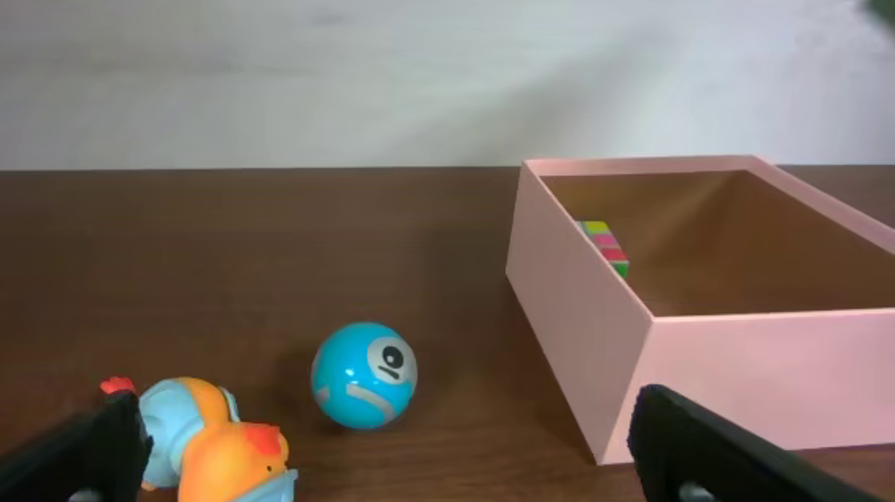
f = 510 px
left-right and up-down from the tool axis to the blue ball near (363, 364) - left: 15 millimetres; down: 102 millimetres
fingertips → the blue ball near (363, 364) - 169 millimetres
